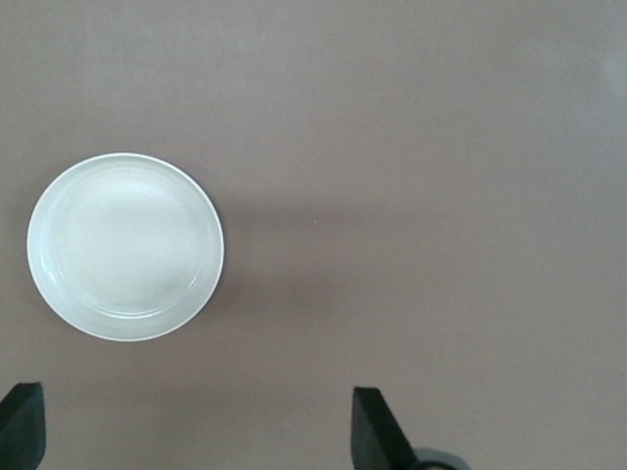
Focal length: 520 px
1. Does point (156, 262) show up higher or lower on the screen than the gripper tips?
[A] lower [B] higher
B
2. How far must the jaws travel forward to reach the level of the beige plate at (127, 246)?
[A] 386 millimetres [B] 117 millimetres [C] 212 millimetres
A
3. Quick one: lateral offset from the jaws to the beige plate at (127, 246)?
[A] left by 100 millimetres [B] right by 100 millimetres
A
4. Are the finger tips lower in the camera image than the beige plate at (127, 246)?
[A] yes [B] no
A
